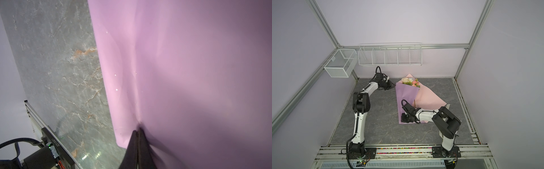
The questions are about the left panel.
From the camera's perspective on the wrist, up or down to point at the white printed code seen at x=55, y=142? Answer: down
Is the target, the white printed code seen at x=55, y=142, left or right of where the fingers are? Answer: left
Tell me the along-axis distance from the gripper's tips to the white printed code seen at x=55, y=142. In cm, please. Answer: approx. 11.9cm
